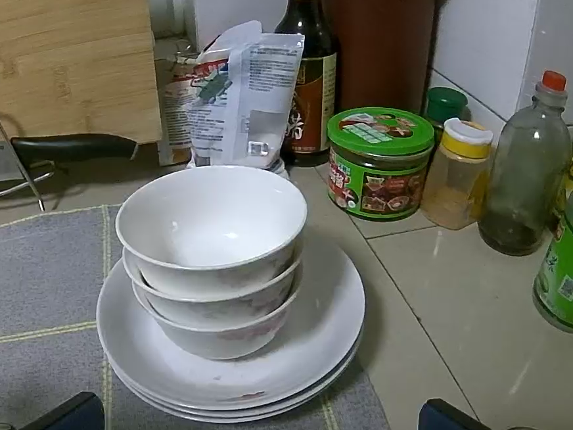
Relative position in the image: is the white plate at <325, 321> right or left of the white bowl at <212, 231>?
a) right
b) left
a
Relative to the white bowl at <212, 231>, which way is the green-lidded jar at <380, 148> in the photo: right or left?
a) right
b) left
a
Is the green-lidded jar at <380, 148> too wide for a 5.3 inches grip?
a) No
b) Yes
a
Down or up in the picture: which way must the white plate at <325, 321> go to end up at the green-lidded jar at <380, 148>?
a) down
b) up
b
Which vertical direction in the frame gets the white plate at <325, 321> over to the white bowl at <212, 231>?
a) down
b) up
b
